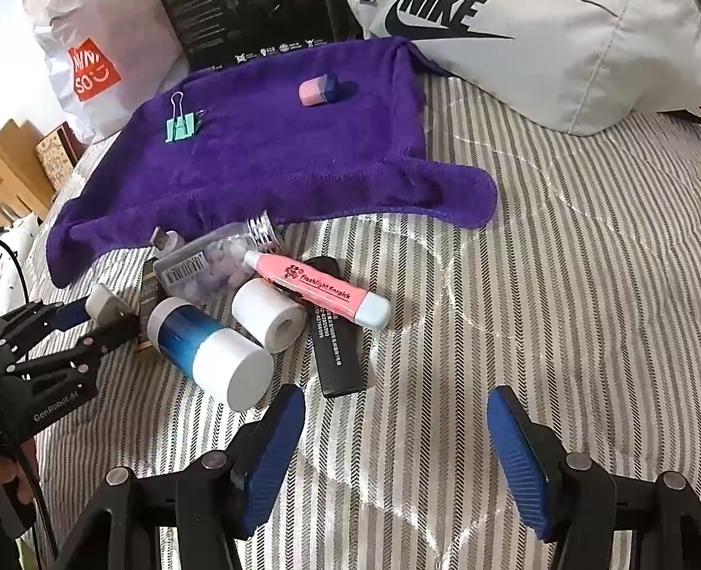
Operator: i need the depth for point (368,497)
I need it in inches.
Robot: 5.6 inches
Operator: Find the distance between point (275,64) and the camera. I need it in inches.
Robot: 12.4 inches
Operator: Tell me the distance from the viewpoint to point (663,148). I need it in inches.
Robot: 8.1 inches
Operator: How far back from the lens is point (386,96)? I need it in inches.
Robot: 10.8 inches
Operator: how far behind point (563,365), depth-wise, is point (312,65)? I need it in inches.
Robot: 6.3 inches
Operator: How much distance separates the camera from point (298,69)? I need it in inches.
Robot: 12.4 inches
